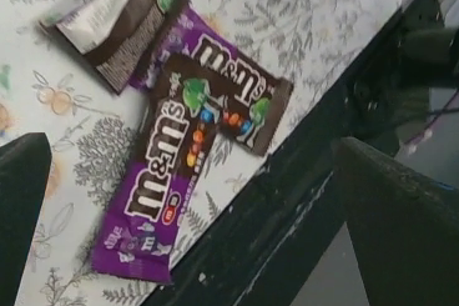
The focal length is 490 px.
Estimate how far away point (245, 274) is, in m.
0.38
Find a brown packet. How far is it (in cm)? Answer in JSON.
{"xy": [111, 31], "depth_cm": 26.8}
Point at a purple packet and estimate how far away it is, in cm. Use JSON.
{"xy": [188, 98], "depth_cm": 30.7}
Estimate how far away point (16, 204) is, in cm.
12.5
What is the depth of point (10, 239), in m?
0.12
